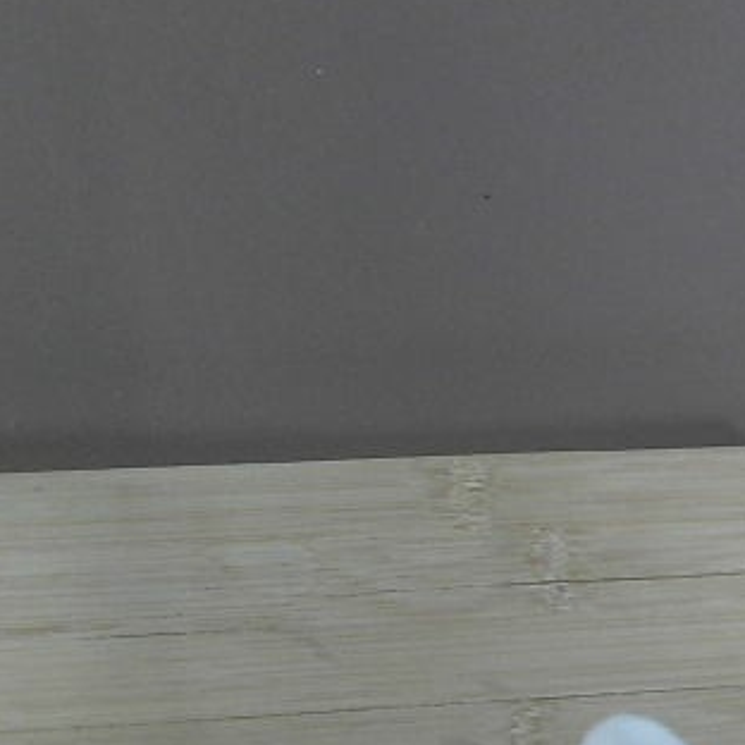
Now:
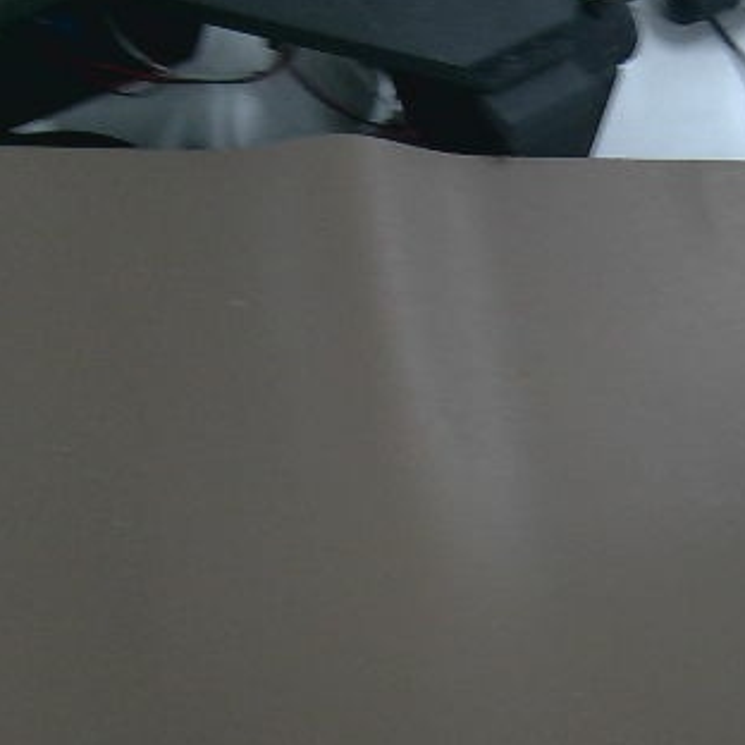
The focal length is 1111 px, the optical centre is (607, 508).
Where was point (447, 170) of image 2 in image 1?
out of view
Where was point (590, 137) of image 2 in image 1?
out of view
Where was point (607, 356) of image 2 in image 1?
out of view
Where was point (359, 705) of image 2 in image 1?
out of view
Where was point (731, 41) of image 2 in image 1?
out of view
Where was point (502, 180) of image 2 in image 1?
out of view
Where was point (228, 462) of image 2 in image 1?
out of view
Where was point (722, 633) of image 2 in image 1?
out of view
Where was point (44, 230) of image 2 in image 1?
out of view
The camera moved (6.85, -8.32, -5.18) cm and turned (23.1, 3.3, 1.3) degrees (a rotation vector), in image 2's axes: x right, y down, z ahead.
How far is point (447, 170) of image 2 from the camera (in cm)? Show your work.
In image 1: out of view, so can't triangulate
Depth by eye ≈ 46.5 cm
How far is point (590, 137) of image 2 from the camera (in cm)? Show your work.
In image 1: out of view, so can't triangulate
Depth by eye ≈ 50.0 cm
